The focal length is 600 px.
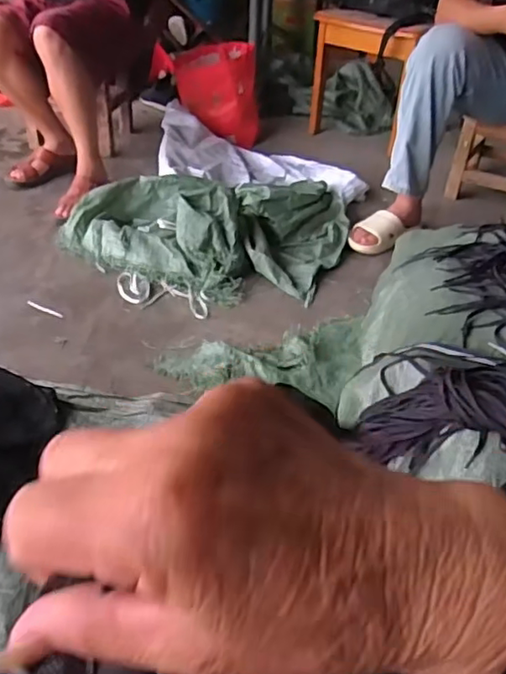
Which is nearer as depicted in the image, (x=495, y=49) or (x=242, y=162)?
(x=495, y=49)

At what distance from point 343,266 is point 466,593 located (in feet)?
5.089

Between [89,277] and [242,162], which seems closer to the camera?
[89,277]

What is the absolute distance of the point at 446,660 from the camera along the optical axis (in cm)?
14.5

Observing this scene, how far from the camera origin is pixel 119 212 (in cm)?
179.8

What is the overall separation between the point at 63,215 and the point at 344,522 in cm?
171.5

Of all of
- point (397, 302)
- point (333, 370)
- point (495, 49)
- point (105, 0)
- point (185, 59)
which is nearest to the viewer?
point (397, 302)

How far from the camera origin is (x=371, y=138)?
2575 mm

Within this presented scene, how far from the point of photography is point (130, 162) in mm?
2243

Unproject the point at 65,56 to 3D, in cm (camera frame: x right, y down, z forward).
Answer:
(-53.1, -79.3, 169.8)

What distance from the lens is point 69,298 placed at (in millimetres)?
1486

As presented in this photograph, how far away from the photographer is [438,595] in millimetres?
145

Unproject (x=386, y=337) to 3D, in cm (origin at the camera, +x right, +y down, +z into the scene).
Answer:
(23.3, 0.1, 104.1)

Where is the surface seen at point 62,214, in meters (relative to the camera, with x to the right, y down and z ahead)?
(-0.549, -0.354, 1.727)

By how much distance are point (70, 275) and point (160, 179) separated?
0.448m

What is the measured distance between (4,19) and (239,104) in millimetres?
895

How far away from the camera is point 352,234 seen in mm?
1759

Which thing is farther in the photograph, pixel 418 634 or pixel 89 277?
pixel 89 277

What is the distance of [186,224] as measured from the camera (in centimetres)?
151.1

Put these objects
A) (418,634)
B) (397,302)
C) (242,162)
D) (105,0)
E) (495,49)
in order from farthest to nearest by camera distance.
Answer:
(242,162), (105,0), (495,49), (397,302), (418,634)

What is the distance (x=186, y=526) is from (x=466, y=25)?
1691 millimetres

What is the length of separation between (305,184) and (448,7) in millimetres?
625

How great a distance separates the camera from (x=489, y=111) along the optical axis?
1.702m
